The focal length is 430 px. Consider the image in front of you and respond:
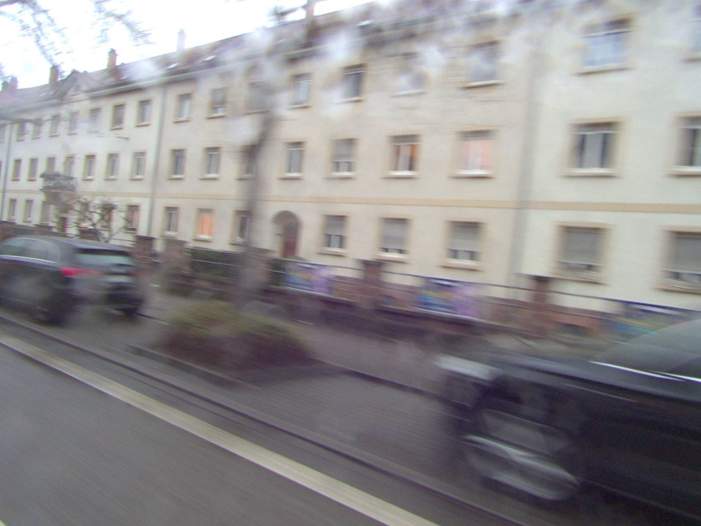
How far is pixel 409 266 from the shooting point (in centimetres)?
1568

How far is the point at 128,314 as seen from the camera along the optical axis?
871cm

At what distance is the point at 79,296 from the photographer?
747 centimetres

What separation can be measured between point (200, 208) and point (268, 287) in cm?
1075

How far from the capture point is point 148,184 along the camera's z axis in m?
24.9

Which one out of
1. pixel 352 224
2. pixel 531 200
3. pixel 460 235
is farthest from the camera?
pixel 352 224

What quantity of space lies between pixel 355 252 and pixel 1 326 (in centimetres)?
1149

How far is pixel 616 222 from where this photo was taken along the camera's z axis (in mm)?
12205

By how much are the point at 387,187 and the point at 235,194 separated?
828 centimetres

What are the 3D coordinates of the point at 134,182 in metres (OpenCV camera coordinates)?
(-12.42, -4.47, 25.48)

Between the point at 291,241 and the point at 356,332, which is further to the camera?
the point at 291,241

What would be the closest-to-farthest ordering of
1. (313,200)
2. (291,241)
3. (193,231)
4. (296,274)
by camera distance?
(296,274)
(313,200)
(291,241)
(193,231)

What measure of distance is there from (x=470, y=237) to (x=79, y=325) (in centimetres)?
1142

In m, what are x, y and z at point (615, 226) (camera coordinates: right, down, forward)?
(7.63, -1.02, 12.24)

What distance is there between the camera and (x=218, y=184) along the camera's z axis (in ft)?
71.1

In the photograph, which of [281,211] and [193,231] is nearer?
[281,211]

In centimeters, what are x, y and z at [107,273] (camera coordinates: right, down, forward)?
(-435, 18, 790)

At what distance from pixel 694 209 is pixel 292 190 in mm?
14080

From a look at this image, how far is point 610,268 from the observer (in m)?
12.2

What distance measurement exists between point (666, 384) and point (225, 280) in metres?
11.3

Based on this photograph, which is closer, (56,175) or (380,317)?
(380,317)

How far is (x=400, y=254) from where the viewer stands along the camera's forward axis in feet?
53.8

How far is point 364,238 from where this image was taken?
16.8 metres
